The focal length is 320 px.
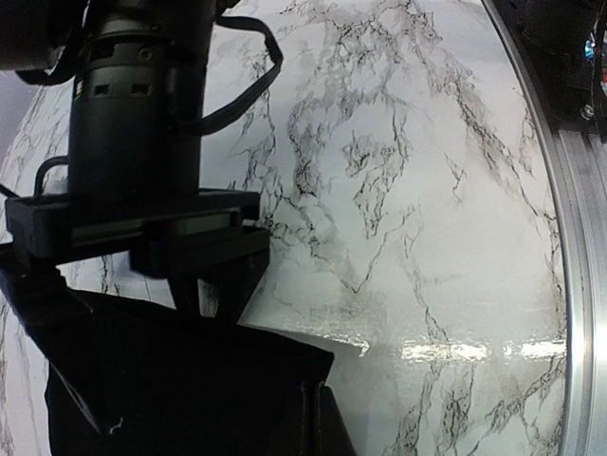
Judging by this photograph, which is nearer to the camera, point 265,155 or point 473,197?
point 473,197

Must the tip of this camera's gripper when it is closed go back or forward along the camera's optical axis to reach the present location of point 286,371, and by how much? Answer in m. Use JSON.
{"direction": "forward", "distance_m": 0.067}

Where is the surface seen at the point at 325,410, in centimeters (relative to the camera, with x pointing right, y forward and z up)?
(0.4, 7.5, -4.6)

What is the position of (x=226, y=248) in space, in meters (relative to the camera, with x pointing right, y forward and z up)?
(-0.033, 0.123, -0.006)

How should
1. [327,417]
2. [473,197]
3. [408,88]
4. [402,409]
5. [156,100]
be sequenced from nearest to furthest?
[327,417] → [156,100] → [402,409] → [473,197] → [408,88]

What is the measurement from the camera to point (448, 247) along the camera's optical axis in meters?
0.17

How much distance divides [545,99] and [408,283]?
0.18 m

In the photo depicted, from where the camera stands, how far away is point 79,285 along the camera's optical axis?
0.22 metres

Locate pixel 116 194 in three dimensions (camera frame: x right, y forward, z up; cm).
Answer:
(-6.5, 9.4, 1.3)

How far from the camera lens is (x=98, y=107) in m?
0.09

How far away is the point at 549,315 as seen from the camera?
0.462 feet

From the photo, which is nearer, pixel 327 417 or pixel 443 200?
pixel 327 417

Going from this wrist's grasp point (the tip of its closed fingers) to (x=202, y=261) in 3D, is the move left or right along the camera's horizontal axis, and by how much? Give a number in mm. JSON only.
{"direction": "left", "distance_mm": 40}

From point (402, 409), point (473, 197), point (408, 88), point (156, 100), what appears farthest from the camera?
point (408, 88)

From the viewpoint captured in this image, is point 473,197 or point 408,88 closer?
point 473,197

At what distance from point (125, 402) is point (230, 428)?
3.20 inches

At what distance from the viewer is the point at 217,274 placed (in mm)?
158

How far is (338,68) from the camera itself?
0.752 feet

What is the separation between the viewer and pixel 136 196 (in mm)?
97

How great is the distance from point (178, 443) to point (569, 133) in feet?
1.10

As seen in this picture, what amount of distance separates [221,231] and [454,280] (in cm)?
12.3

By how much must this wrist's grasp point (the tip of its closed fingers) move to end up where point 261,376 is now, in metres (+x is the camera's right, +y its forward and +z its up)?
(-0.027, 0.069, -0.024)

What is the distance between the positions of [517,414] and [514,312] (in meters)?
0.06

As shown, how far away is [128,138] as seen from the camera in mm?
92

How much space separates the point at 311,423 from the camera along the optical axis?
0.07m

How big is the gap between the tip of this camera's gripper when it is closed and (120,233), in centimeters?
7.9

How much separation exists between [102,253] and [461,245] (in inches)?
6.68
